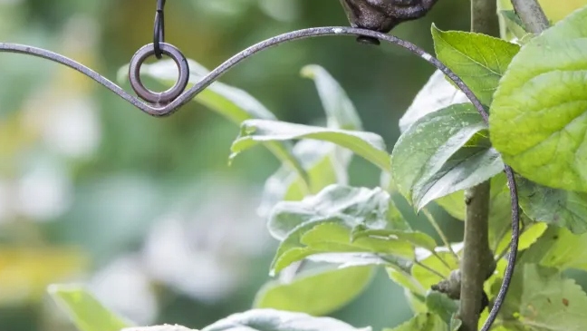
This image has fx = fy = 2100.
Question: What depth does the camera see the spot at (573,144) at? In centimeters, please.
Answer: About 53.9 cm

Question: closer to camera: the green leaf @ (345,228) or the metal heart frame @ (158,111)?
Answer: The metal heart frame

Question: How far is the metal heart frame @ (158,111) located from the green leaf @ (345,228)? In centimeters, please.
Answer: About 11.2 cm

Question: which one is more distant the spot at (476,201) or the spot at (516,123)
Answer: The spot at (476,201)

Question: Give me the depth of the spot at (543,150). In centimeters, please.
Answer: About 53.8 cm

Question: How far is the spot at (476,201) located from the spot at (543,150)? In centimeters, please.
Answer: About 9.3 cm

